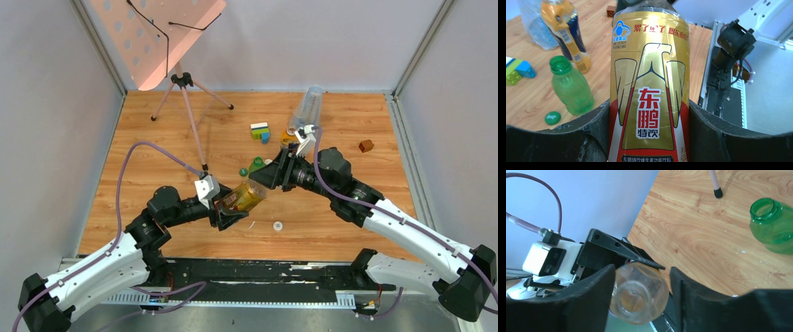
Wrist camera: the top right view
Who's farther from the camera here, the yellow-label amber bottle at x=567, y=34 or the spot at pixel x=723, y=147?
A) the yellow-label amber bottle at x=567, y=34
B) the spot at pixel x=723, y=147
A
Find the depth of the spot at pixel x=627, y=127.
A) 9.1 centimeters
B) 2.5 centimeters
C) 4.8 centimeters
A
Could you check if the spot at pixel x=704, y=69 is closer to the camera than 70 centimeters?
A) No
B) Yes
B
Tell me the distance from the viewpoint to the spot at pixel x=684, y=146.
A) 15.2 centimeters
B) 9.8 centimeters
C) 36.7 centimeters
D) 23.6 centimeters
B
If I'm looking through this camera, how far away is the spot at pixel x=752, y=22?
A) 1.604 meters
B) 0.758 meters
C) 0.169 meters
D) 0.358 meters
D
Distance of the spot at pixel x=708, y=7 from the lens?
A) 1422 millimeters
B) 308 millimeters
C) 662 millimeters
C
